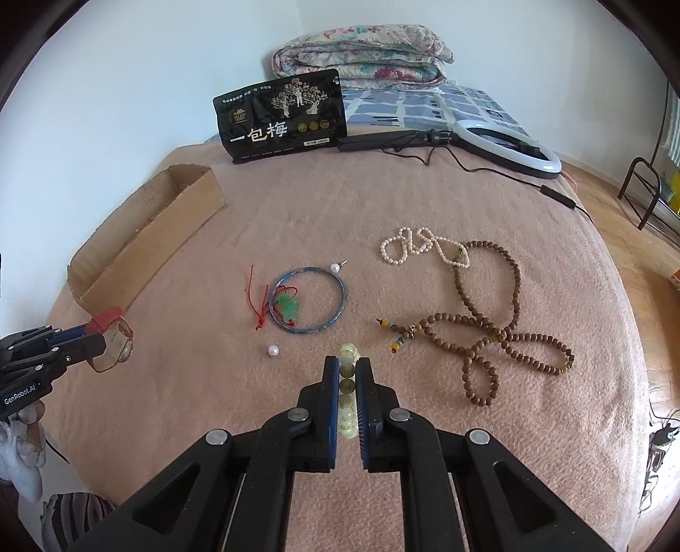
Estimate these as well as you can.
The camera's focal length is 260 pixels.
**Question:** Would the pink blanket at (x=425, y=204) be more than 30 in from the camera in this shot? True or false?
**Answer:** False.

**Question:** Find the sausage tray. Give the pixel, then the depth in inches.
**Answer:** Can't see any sausage tray.

